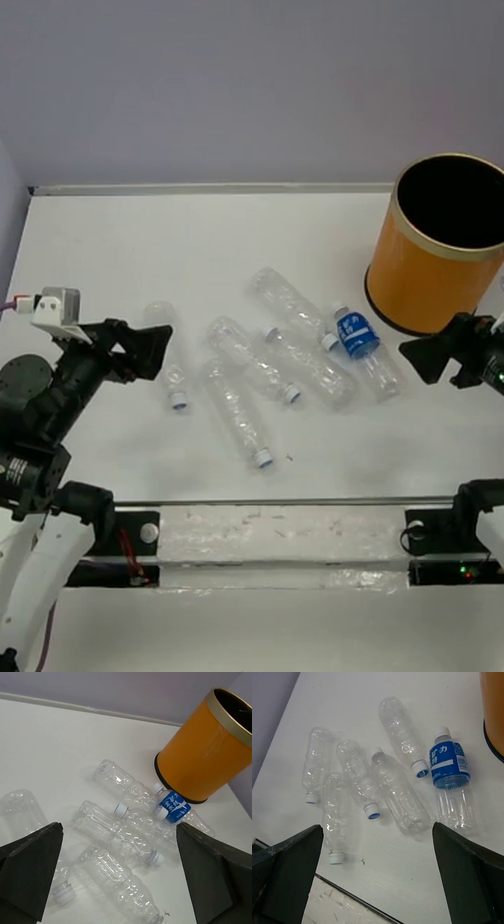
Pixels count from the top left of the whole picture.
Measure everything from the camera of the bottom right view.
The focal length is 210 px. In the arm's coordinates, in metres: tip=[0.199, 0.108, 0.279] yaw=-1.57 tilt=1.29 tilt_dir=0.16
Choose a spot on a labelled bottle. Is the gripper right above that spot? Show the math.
Labelled bottle: pixel (449, 771)
Spot straight below the gripper: (455, 856)
Error right in the picture ≈ 0.021 m (measured in the arm's xy plane; from this camera angle, the point appears left of the landing spot)
Error up in the picture ≈ 0.132 m
Picture right, in the arm's axes = (cos(yaw), sin(yaw)) = (cos(-1.57), sin(-1.57)) = (0.001, -1.000)
Picture up, in the arm's axes = (-sin(yaw), cos(yaw)) = (1.000, 0.001)
Move = error right × picture right + error up × picture up = 0.021 × (0.001, -1.000) + 0.132 × (1.000, 0.001) = (0.132, -0.021) m
Target = tip + move = (0.199, 0.108) + (0.132, -0.021) = (0.331, 0.087) m
Length of the move = √(0.132² + (-0.021)²) = 0.134 m
Lined up (within 0.02 m)? 0.134 ≥ 0.02, so no
